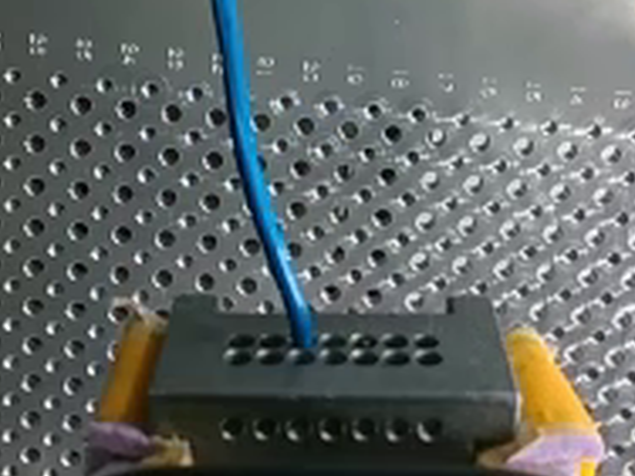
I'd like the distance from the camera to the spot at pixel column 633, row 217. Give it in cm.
47.0 cm
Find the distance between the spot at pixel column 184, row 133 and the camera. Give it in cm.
45.5 cm
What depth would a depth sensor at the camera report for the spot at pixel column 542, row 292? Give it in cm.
48.2 cm
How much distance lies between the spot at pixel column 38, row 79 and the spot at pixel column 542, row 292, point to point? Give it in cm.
25.1 cm
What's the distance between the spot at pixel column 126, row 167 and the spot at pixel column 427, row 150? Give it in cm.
13.7 cm
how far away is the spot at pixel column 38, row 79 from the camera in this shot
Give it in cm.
44.7 cm
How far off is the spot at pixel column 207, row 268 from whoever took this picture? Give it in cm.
47.7 cm
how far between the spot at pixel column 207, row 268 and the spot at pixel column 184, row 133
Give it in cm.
6.6 cm
